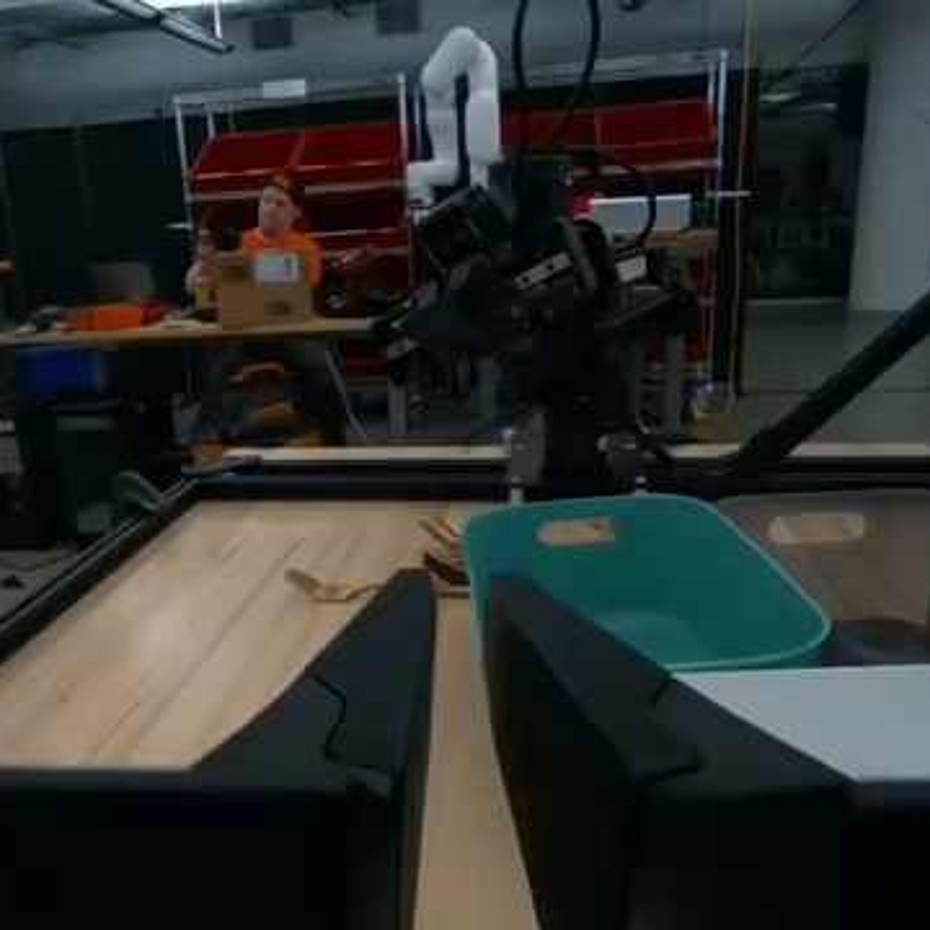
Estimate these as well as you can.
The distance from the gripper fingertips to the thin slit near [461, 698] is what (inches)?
14.4 in
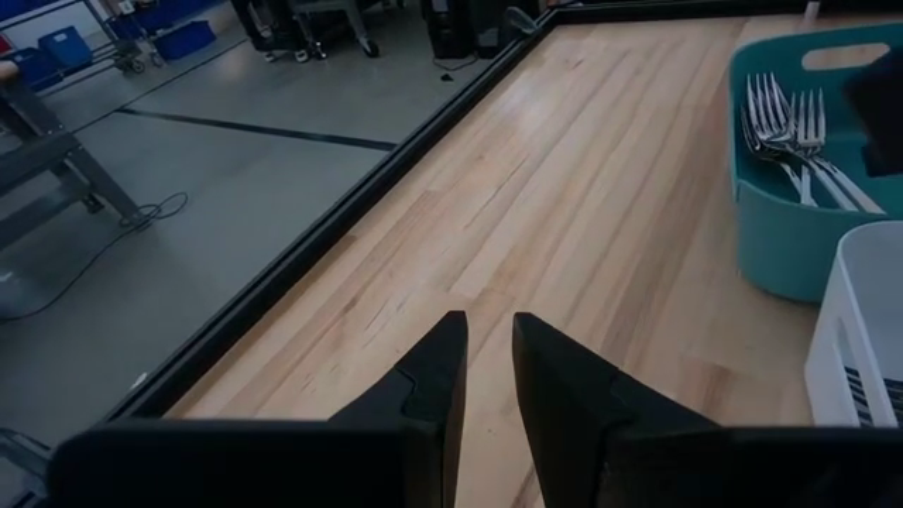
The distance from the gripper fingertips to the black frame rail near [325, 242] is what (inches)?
12.7 in
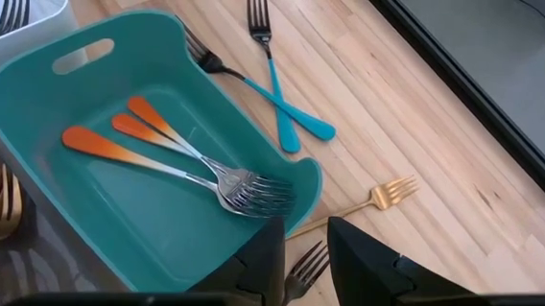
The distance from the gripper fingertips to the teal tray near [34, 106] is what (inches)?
9.1 in
